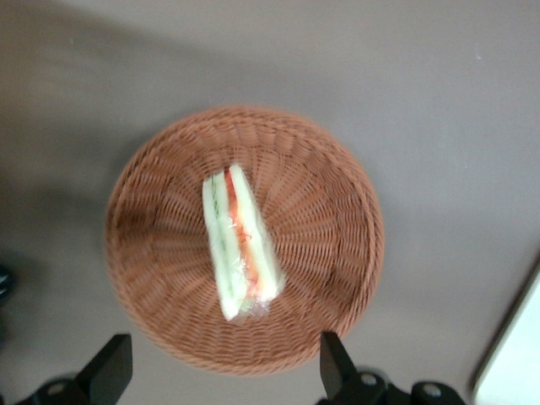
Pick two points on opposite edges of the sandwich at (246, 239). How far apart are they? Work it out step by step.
True size ~ 5.7 cm
Opposite edges: (209, 248), (268, 234)
Size in the image = sqrt((268 - 209)**2 + (248 - 234)**2) = 61 px
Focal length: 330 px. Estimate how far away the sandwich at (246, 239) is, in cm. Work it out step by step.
Depth = focal length * true size / size in the image = 330 * 5.7 / 61 = 30.8 cm
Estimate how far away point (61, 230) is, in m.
0.38
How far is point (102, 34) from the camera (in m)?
0.34
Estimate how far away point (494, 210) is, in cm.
39.4
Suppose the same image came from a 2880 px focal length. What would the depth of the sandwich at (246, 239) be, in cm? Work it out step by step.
Depth = focal length * true size / size in the image = 2880 * 5.7 / 61 = 269.1 cm
